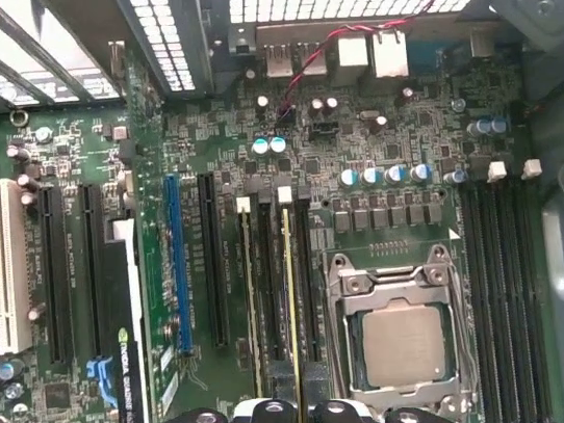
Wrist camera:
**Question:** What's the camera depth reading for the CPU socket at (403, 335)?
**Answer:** 21.9 cm

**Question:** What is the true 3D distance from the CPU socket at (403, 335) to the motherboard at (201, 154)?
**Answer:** 14.5 cm

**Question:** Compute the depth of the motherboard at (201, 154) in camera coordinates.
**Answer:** 22.4 cm

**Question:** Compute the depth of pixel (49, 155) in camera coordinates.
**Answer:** 21.6 cm

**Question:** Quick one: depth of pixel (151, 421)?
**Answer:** 14.5 cm

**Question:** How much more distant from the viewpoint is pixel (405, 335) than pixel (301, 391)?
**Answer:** 8.1 cm

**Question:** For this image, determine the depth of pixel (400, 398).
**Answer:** 21.7 cm

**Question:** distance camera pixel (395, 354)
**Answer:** 21.8 cm

